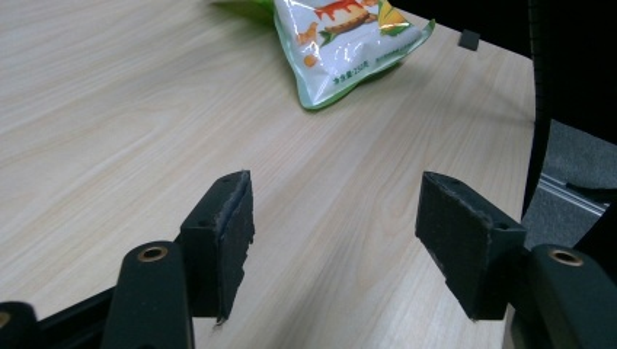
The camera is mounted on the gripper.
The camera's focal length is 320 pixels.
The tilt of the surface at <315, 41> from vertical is 54°.
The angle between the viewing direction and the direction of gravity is 41°.
